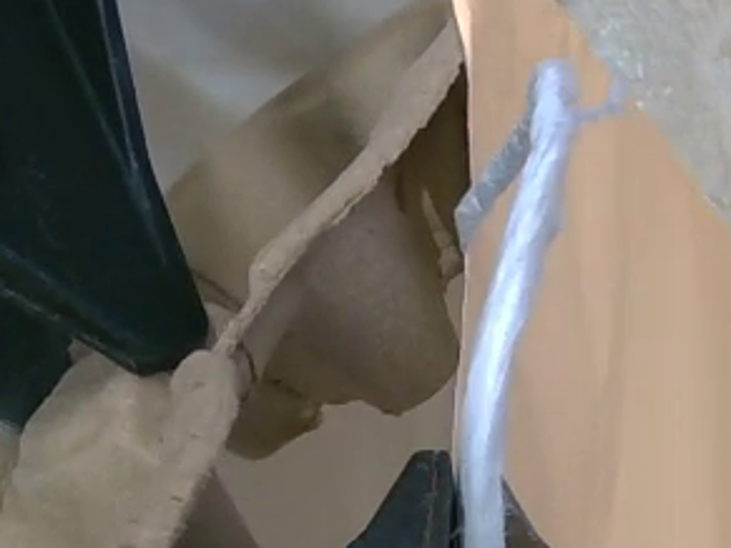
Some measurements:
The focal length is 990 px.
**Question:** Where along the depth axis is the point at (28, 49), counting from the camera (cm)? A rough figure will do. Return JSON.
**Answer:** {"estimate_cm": 15}

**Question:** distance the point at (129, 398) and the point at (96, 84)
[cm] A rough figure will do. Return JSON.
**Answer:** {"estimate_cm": 5}

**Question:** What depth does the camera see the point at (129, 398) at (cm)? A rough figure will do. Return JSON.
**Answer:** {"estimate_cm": 15}

